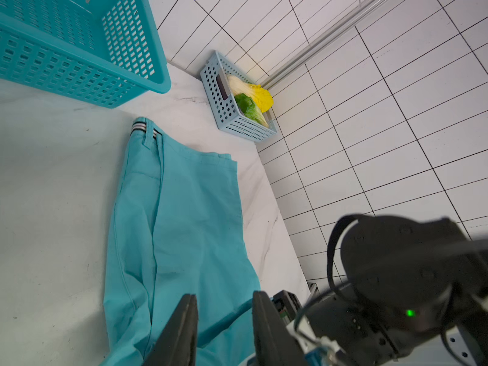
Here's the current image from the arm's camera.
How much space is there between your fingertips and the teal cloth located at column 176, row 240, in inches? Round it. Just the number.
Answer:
10
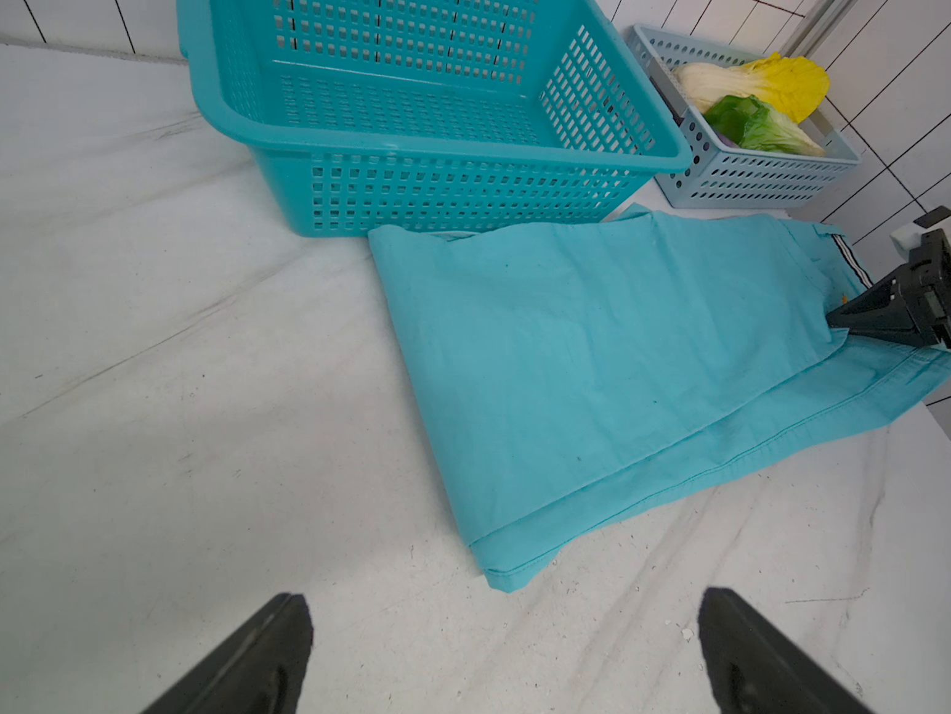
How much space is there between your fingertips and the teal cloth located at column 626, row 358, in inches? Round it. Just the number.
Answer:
10
